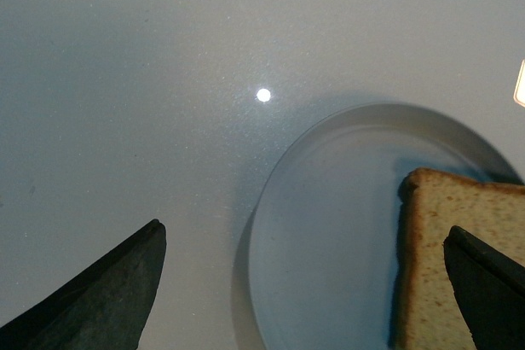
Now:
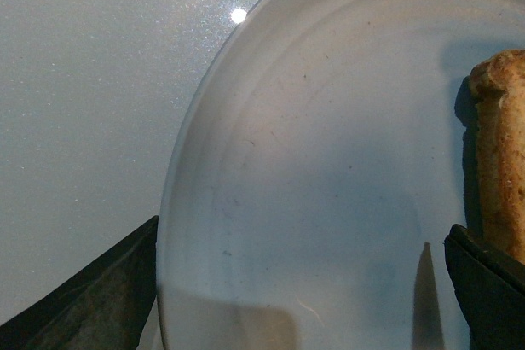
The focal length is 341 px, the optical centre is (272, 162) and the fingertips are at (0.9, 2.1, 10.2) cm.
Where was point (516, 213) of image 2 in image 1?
[416, 245]
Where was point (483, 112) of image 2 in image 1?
[410, 195]
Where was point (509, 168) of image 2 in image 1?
[415, 223]
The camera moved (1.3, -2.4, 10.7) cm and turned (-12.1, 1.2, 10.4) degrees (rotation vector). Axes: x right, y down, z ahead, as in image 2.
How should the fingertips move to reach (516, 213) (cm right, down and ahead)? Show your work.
In image 1: (416, 245)
Lens distortion: small
Corrected for the turn = (416, 245) rotated by (12.1, -1.2, -10.4) degrees = (411, 146)
Disparity in x = 411 - 516 = -105 px
Pixels from centre = 411 - 272 = 139 px
Depth = (focal length * move right - pixels from centre * move ahead) / disparity = (341 * 1.3 - 139 * 10.7) / (-105) = (443.3 - 1487.3) / (-105) = -1044 / (-105) = 9.9 cm
Right of the camera = (x - centre x) * depth / focal length = (516 - 272) * 9.9 / 341 = 7.1 cm
Down from the camera = (y - centre y) * depth / focal length = (213 - 162) * 9.9 / 341 = 1.5 cm
From the fingertips = (right, down, depth) - fingertips = (7.1, 1.5, 9.9) - (0.9, 2.1, 10.2) = (6.2, -0.6, -0.3) cm
Between the fingers? no
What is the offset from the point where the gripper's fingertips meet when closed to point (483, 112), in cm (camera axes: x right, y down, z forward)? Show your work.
In image 1: (410, 195)
Lens distortion: small
Corrected for the turn = (410, 195) rotated by (12.1, -1.2, -10.4) degrees = (400, 98)
Disparity in x = 400 - 483 = -83 px
Pixels from centre = 400 - 272 = 128 px
Depth = (focal length * move right - pixels from centre * move ahead) / disparity = (341 * 1.3 - 128 * 10.7) / (-83) = (443.3 - 1369.6) / (-83) = -926.3 / (-83) = 11.2 cm
Right of the camera = (x - centre x) * depth / focal length = (483 - 272) * 11.2 / 341 = 6.9 cm
Down from the camera = (y - centre y) * depth / focal length = (112 - 162) * 11.2 / 341 = -1.6 cm
From the fingertips = (right, down, depth) - fingertips = (6.9, -1.6, 11.2) - (0.9, 2.1, 10.2) = (6.0, -3.7, 1.0) cm
Between the fingers? no
